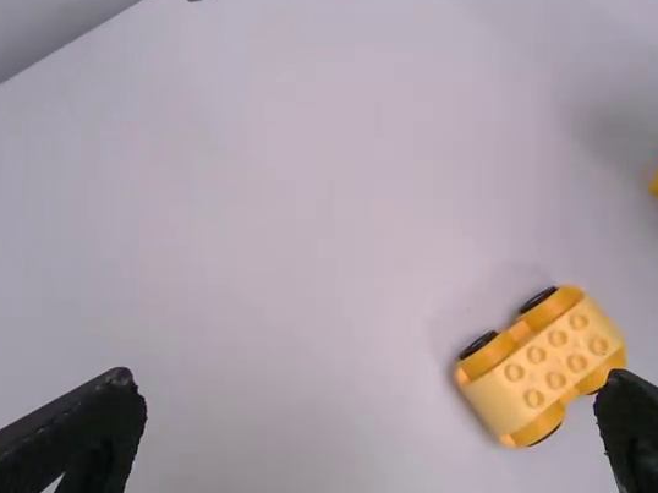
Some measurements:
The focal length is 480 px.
The breadth of the yellow plastic toy car near x=519, y=374 is about 5 centimeters.
End to end, the yellow plastic toy car near x=519, y=374 spans about 9 centimeters.
The yellow plastic toy car near x=519, y=374 has a depth from the camera of 25 centimeters.
